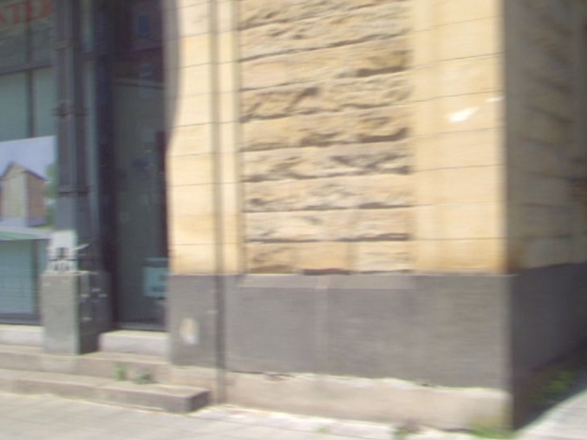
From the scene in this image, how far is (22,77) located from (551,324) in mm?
6065

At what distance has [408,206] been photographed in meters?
6.08

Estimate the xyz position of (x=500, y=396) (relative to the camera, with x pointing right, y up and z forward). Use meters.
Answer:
(1.38, -1.12, 5.56)

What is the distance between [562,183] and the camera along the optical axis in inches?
275

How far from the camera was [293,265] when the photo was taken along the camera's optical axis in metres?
6.59

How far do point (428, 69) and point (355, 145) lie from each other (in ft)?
2.52

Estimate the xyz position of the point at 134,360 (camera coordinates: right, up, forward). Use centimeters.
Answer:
(-138, -118, 742)

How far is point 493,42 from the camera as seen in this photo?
5.66m

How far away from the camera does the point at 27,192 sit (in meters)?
8.99

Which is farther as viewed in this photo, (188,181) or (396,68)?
(188,181)

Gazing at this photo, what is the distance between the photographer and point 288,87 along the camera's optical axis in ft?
21.7

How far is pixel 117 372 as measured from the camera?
292 inches

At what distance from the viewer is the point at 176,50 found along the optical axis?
712 cm

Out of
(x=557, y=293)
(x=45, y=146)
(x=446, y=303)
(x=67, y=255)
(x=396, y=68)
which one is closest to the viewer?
(x=446, y=303)

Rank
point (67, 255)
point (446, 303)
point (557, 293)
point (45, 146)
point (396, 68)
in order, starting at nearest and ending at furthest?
point (446, 303)
point (396, 68)
point (557, 293)
point (67, 255)
point (45, 146)

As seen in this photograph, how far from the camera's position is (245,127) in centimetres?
687

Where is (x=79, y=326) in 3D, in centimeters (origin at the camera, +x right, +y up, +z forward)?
(-195, -95, 784)

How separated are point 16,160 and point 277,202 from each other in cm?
369

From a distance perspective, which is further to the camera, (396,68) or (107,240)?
(107,240)

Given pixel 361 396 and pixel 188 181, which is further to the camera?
pixel 188 181

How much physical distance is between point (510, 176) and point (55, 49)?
4.56 m

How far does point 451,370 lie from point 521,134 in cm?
166

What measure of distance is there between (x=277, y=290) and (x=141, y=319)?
2.52m
